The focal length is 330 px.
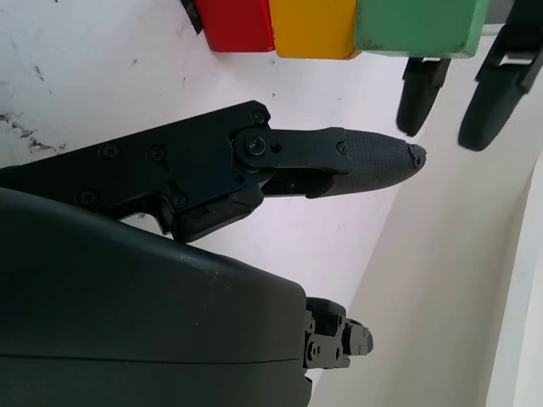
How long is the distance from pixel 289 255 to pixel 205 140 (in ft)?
0.99

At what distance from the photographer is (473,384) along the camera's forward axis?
589 mm

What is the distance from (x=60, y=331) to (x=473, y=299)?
769mm

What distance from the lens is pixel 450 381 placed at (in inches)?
23.34

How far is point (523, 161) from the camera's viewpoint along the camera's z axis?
80.0 centimetres

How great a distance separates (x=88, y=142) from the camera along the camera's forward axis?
161 mm

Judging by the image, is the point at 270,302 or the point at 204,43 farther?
the point at 204,43

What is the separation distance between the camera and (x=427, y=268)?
69.8cm

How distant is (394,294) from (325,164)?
0.65m

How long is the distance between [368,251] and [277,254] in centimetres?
37.3

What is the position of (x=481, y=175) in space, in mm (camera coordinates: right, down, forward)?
(485, -68, 792)

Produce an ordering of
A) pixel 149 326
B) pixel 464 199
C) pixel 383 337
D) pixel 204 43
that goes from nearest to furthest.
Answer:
1. pixel 149 326
2. pixel 204 43
3. pixel 383 337
4. pixel 464 199

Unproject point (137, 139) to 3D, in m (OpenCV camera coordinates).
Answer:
(-0.033, -0.015, 0.077)

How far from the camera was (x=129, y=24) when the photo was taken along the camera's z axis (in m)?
0.17

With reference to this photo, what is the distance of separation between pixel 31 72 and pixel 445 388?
71.5cm

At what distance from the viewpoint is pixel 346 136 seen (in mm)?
101

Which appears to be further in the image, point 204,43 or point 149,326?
point 204,43

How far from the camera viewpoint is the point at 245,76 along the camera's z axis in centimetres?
24.3

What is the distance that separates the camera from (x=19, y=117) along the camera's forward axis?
0.14 metres

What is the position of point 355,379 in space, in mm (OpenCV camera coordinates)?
(141, 321, 607)

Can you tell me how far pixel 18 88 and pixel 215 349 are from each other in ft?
0.45

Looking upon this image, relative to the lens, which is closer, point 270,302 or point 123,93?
point 270,302

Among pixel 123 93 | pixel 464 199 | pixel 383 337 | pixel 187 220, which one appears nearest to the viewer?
pixel 187 220
